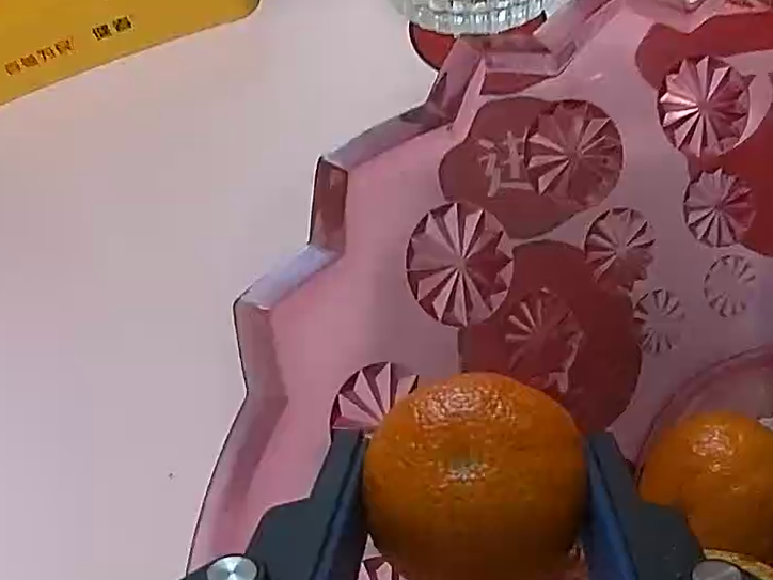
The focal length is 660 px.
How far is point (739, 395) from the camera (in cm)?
18.2
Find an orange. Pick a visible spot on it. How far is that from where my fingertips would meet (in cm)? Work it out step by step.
Where the fingertips would meet: pixel (462, 457), depth ≈ 13.1 cm
Orange: pixel (476, 466), depth ≈ 9.9 cm
Forward = object depth - fingertip depth = 9.9 - 13.1 = -3.2 cm
Right of the fingertips ≈ 0.2 cm
Down from the fingertips ≈ -0.7 cm
Total distance = sqrt(forward^2 + right^2 + down^2) = sqrt((-3.2)^2 + 0.2^2 + (-0.7)^2) = 3.3 cm
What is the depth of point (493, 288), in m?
0.165
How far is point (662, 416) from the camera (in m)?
0.182
